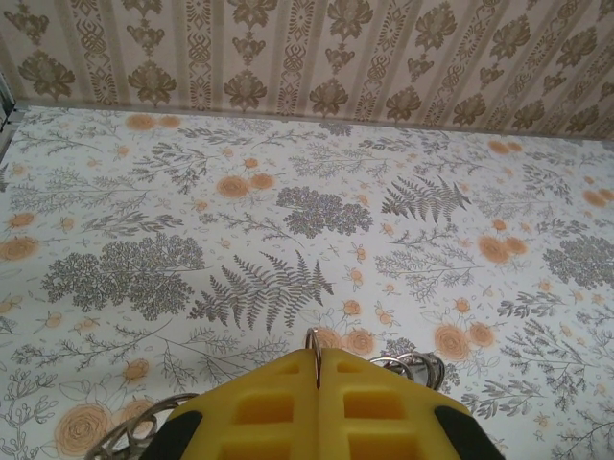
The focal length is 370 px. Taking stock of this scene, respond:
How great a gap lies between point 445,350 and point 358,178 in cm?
26.8

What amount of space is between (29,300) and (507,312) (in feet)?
1.705

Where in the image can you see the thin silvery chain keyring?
(419, 364)

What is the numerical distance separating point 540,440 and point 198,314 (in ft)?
1.181

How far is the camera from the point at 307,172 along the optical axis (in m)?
0.543

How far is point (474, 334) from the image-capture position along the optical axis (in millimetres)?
424

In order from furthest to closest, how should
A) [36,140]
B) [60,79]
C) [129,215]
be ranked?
[60,79] > [36,140] > [129,215]

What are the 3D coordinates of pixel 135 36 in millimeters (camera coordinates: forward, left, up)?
(516, 243, 271)

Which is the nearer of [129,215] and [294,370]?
[294,370]

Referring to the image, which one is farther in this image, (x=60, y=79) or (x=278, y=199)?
(x=60, y=79)

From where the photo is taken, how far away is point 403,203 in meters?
0.542

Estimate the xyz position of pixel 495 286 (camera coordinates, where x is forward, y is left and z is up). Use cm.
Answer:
(47.6, -23.7, -7.1)

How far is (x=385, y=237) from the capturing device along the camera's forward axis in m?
0.493

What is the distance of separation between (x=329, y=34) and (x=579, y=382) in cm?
55.7

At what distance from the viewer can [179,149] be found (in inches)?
20.63

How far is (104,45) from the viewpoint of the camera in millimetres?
518

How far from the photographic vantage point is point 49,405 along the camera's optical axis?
0.993 feet

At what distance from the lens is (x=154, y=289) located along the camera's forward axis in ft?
1.259
